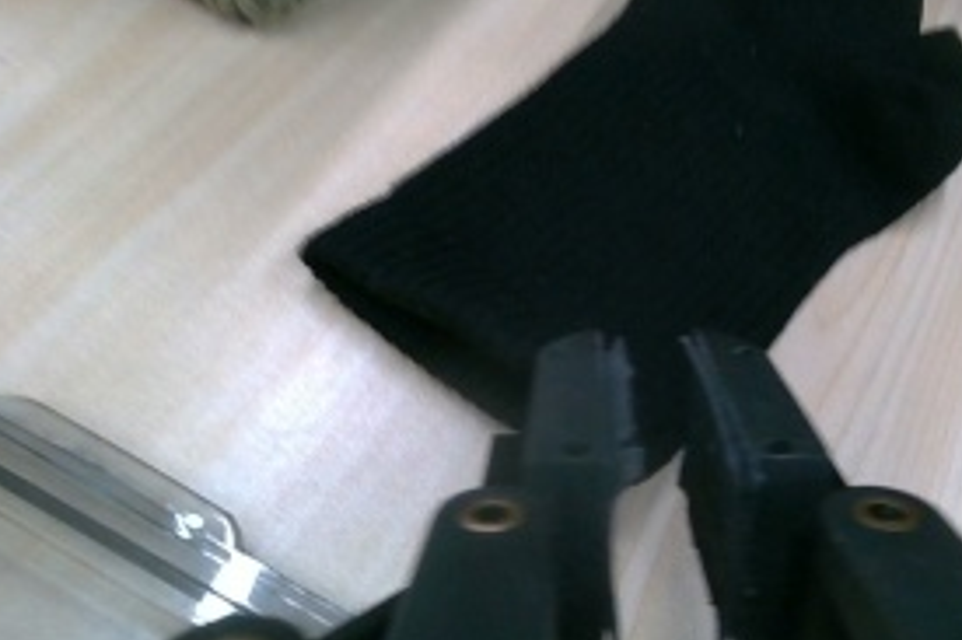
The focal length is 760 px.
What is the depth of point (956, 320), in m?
0.167
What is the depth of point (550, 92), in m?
0.166
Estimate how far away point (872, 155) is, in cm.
17.9
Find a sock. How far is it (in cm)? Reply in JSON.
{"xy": [648, 208], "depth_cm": 15.3}
